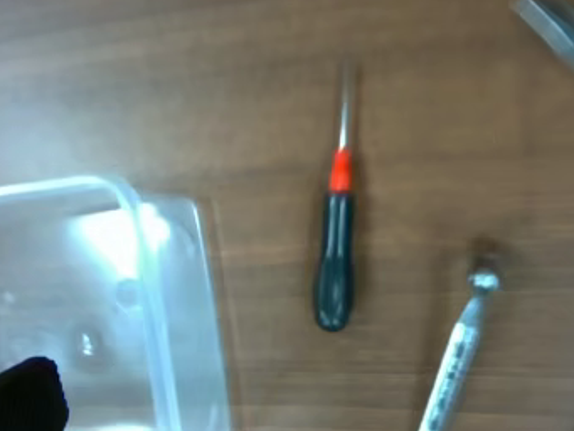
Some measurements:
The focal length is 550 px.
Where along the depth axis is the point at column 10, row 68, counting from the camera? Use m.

Approx. 0.354 m

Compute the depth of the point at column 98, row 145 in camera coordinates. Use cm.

Approx. 34.2 cm

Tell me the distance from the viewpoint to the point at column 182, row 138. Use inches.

Approx. 13.0 in

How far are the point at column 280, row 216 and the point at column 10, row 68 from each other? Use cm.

Approx. 19.9 cm

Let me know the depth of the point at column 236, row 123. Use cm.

Approx. 32.2 cm

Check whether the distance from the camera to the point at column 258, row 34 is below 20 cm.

No

